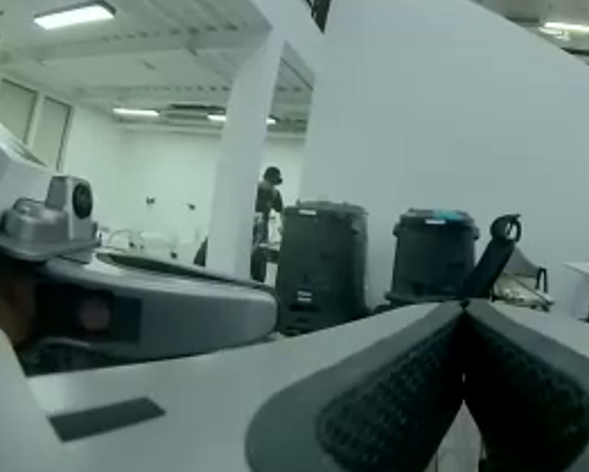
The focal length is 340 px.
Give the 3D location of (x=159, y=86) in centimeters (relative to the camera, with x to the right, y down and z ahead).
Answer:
(-230.0, -218.3, 552.2)

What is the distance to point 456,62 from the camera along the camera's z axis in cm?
263.7

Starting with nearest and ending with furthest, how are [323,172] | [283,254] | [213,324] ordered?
1. [213,324]
2. [283,254]
3. [323,172]

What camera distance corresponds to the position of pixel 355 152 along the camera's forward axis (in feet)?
10.045

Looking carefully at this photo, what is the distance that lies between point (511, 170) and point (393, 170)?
1.067 meters

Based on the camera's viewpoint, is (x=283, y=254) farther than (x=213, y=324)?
Yes

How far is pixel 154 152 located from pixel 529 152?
6719 millimetres

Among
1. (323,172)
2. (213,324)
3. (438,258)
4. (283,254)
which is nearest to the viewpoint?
(213,324)

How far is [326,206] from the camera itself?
8.224 ft

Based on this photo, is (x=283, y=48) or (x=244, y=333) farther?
(x=283, y=48)

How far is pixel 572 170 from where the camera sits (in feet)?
7.516

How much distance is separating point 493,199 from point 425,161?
27.58 inches

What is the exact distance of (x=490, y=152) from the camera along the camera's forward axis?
2576mm

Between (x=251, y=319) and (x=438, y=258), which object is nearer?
(x=251, y=319)

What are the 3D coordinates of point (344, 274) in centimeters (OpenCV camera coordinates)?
(33.0, 26.8, 247.0)

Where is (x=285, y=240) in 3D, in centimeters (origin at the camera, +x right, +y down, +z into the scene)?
(-6.3, 3.1, 259.7)

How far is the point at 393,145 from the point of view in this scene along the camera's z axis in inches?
114.83

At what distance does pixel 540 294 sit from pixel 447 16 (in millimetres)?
2719

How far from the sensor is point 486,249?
178.5 centimetres

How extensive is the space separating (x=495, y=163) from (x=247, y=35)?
235.9 centimetres

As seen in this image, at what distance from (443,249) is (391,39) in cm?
215.6

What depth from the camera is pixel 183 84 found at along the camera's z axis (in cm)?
519.9

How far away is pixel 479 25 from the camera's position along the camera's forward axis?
2.518m
